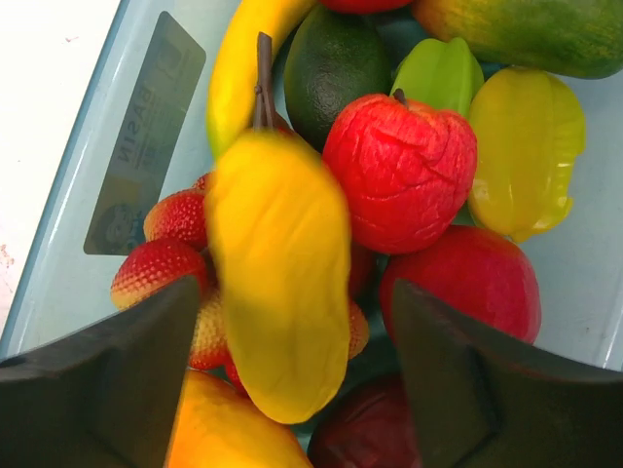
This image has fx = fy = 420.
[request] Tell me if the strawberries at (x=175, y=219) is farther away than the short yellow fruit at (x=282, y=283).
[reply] Yes.
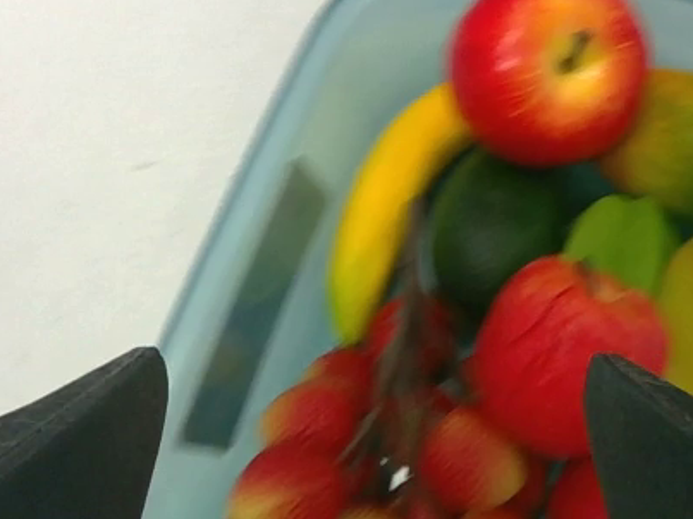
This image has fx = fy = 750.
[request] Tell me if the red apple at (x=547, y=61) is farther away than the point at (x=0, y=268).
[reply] No.
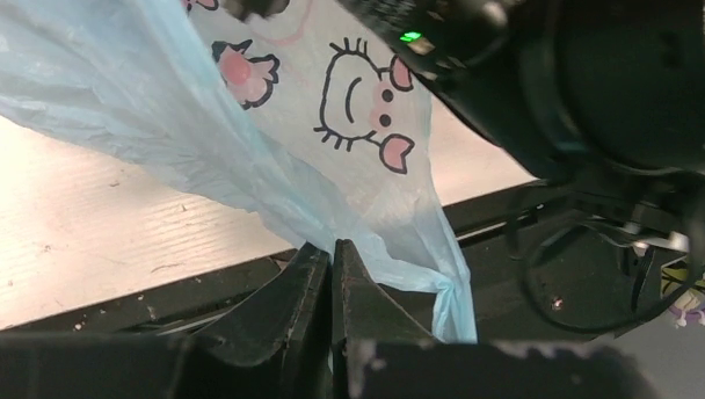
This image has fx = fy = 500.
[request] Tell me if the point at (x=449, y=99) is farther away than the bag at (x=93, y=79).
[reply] No.
